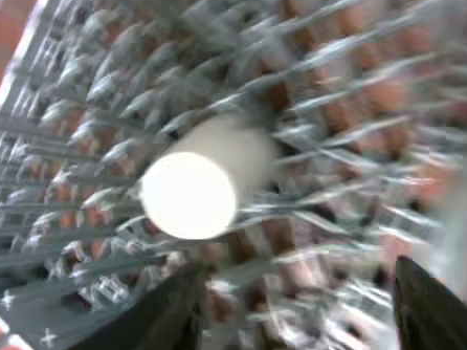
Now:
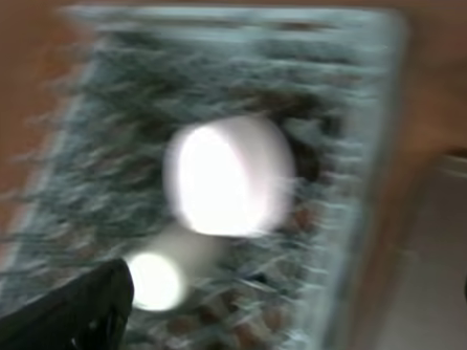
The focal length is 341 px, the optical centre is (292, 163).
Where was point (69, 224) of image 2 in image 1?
[57, 112]
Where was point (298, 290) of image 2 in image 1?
[366, 234]
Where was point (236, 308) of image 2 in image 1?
[277, 244]
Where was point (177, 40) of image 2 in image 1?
out of view
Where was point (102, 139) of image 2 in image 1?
out of view
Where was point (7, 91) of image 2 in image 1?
out of view
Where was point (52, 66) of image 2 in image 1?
out of view
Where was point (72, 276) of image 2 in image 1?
[59, 175]
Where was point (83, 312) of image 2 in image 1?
on the gripper
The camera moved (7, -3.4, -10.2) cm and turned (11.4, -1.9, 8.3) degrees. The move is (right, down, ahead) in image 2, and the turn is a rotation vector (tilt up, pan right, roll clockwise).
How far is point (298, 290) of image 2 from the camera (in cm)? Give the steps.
Same point in image 1: (366, 234)
Lens distortion: small
With the camera's turn undone = (366, 234) rotated by (-11.4, 1.9, -8.3) degrees = (398, 296)
Shift in x = 398 - 298 = 100 px
Pixels from centre = 398 - 292 = 106 px
Depth = (focal length × move right - pixels from centre × move ahead) / shift = (341 × 7 - 106 × (-10.2)) / 100 = (2387 - (-1081.2)) / 100 = 3468.2 / 100 = 34.7 cm
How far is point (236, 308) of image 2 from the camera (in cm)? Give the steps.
Same point in image 1: (277, 244)
Lens distortion: small
With the camera's turn undone = (277, 244) rotated by (-11.4, 1.9, -8.3) degrees = (305, 321)
Shift in x = 305 - 236 = 69 px
Pixels from centre = 305 - 292 = 13 px
Depth = (focal length × move right - pixels from centre × move ahead) / shift = (341 × 7 - 13 × (-10.2)) / 69 = (2387 - (-132.6)) / 69 = 2519.6 / 69 = 36.5 cm
